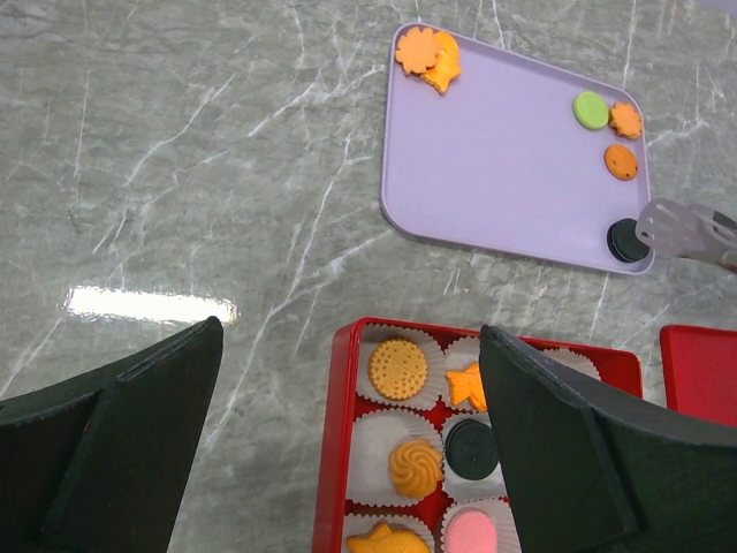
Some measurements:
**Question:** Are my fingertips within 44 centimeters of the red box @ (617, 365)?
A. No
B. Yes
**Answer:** B.

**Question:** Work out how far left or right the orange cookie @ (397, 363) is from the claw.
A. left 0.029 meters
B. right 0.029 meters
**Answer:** B.

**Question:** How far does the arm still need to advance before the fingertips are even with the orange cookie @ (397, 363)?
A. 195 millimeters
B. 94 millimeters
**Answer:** B.

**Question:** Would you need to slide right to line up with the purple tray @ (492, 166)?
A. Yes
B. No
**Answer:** A.

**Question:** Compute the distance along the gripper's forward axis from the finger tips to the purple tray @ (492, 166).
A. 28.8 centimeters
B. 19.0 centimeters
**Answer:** A.

